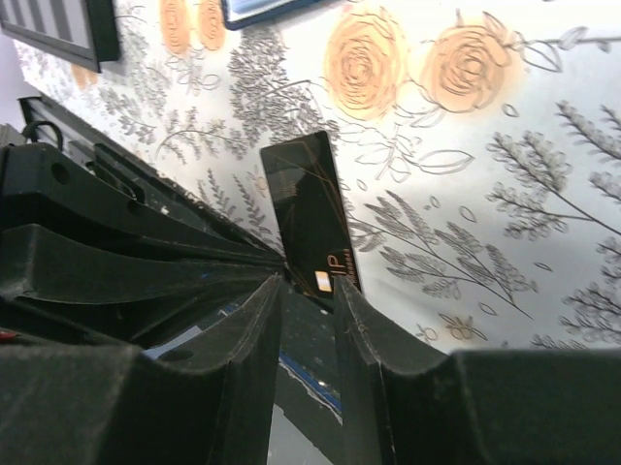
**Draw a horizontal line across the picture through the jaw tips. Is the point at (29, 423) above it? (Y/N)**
N

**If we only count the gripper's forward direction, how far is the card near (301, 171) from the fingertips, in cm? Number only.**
6.6

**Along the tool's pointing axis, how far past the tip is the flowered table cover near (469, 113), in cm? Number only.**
3.0

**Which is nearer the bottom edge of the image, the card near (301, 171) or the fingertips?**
the fingertips

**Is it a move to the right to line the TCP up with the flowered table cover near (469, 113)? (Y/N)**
Y

